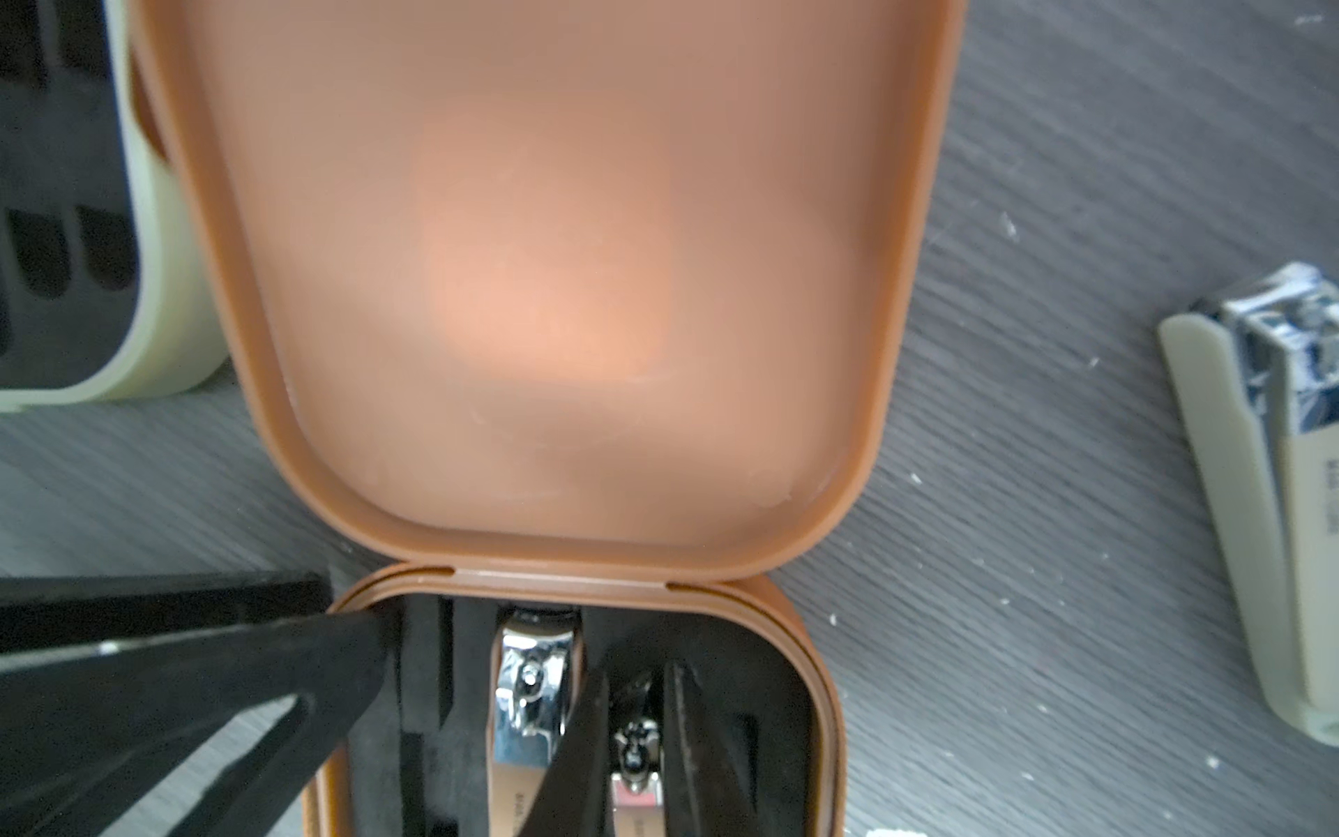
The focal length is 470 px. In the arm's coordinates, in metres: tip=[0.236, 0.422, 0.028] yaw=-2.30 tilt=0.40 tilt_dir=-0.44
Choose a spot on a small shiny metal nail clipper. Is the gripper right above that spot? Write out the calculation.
Small shiny metal nail clipper: at (633, 752)
Where the gripper would land: (656, 688)
Offset right in the image ≈ -0.002 m
Offset up in the image ≈ -0.006 m
Image right, in the arm's axes = (cos(yaw), sin(yaw)) = (cos(-2.30), sin(-2.30)) = (-0.666, -0.746)
Image up, in the arm's axes = (-sin(yaw), cos(yaw)) = (0.746, -0.666)
Move = offset right · image right + offset up · image up = -0.002 · (-0.666, -0.746) + (-0.006) · (0.746, -0.666) = (-0.003, 0.005) m
Goal = tip + move = (0.236, 0.422) + (-0.003, 0.005) = (0.233, 0.427) m
Distance to move = √((-0.003)² + 0.005²) = 0.006 m
Lined up (within 0.02 m)? 0.006 < 0.02, so yes
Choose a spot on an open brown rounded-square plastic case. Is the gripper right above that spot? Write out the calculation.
Open brown rounded-square plastic case: at (551, 289)
Where the gripper would land: (656, 688)
Offset right in the image ≈ -0.014 m
Offset up in the image ≈ 0.072 m
Image right, in the arm's axes = (cos(yaw), sin(yaw)) = (cos(-2.30), sin(-2.30)) = (-0.666, -0.746)
Image up, in the arm's axes = (-sin(yaw), cos(yaw)) = (0.746, -0.666)
Move = offset right · image right + offset up · image up = -0.014 · (-0.666, -0.746) + 0.072 · (0.746, -0.666) = (0.063, -0.038) m
Goal = tip + move = (0.236, 0.422) + (0.063, -0.038) = (0.299, 0.384) m
Distance to move = √(0.063² + (-0.038)²) = 0.074 m
Lined up (within 0.02 m)? 0.074 ≥ 0.02, so no
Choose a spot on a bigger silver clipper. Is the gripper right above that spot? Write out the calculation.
Bigger silver clipper: at (536, 688)
Where the gripper would land: (656, 688)
Offset right in the image ≈ -0.022 m
Offset up in the image ≈ 0.005 m
Image right, in the arm's axes = (cos(yaw), sin(yaw)) = (cos(-2.30), sin(-2.30)) = (-0.666, -0.746)
Image up, in the arm's axes = (-sin(yaw), cos(yaw)) = (0.746, -0.666)
Move = offset right · image right + offset up · image up = -0.022 · (-0.666, -0.746) + 0.005 · (0.746, -0.666) = (0.018, 0.013) m
Goal = tip + move = (0.236, 0.422) + (0.018, 0.013) = (0.254, 0.435) m
Distance to move = √(0.018² + 0.013²) = 0.022 m
Lined up (within 0.02 m)? 0.022 ≥ 0.02, so no
